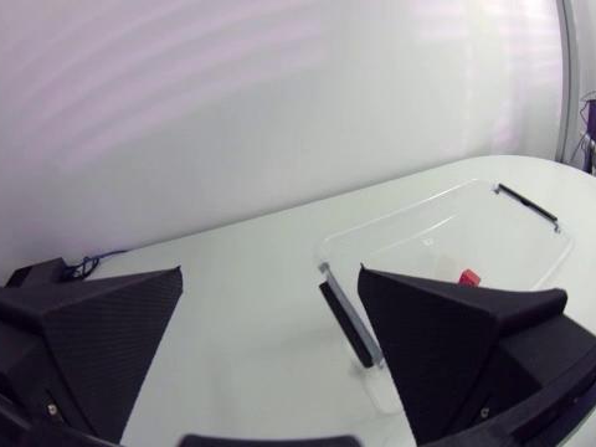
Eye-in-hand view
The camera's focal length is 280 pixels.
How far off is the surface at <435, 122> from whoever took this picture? Depth: 0.711m.
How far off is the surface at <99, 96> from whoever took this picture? Depth: 0.457m.
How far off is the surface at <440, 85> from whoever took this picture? Depth: 0.655m.
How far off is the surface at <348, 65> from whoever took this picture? Depth: 0.575m.
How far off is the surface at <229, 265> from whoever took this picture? Depth: 0.562m.
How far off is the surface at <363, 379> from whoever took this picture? Depth: 0.325m.
